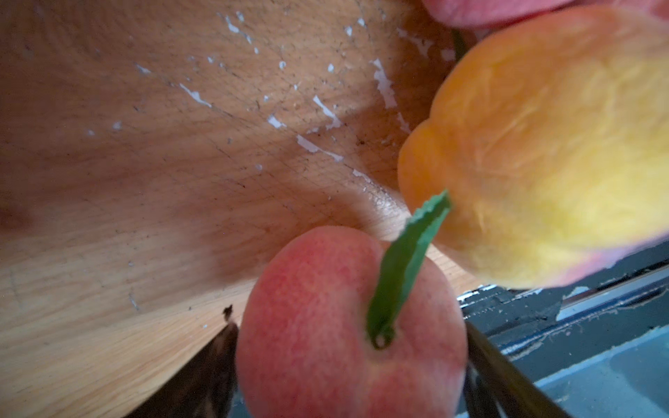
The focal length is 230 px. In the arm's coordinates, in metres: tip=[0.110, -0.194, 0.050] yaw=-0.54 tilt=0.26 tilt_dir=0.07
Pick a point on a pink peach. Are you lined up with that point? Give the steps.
Pink peach: pixel (326, 326)
Going straight down, the gripper lands at: (323, 276)
Gap right in the picture ≈ -0.008 m
Gap up in the picture ≈ 0.028 m, ignoring height (the point only appears below the landing spot because of the viewpoint)
Picture right, in the arm's axes = (cos(yaw), sin(yaw)) = (cos(-0.54), sin(-0.54)) = (0.858, -0.514)
Picture up, in the arm's axes = (-sin(yaw), cos(yaw)) = (0.514, 0.858)
Move = gap right × picture right + gap up × picture up = -0.008 × (0.858, -0.514) + 0.028 × (0.514, 0.858) = (0.008, 0.028) m
Target = tip + move = (0.110, -0.194) + (0.008, 0.028) = (0.118, -0.166) m
Distance to move = √(0.008² + 0.028²) = 0.029 m
Lined up (within 0.02 m)? 0.029 ≥ 0.02, so no
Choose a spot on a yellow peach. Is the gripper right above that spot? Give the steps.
Yellow peach: pixel (543, 145)
Going straight down, the gripper lands at: (323, 276)
Gap right in the picture ≈ 0.040 m
Gap up in the picture ≈ 0.073 m
Picture right, in the arm's axes = (cos(yaw), sin(yaw)) = (cos(-0.54), sin(-0.54)) = (0.858, -0.514)
Picture up, in the arm's axes = (-sin(yaw), cos(yaw)) = (0.514, 0.858)
Move = gap right × picture right + gap up × picture up = 0.040 × (0.858, -0.514) + 0.073 × (0.514, 0.858) = (0.072, 0.042) m
Target = tip + move = (0.110, -0.194) + (0.072, 0.042) = (0.182, -0.152) m
Distance to move = √(0.072² + 0.042²) = 0.083 m
Lined up (within 0.02 m)? 0.083 ≥ 0.02, so no
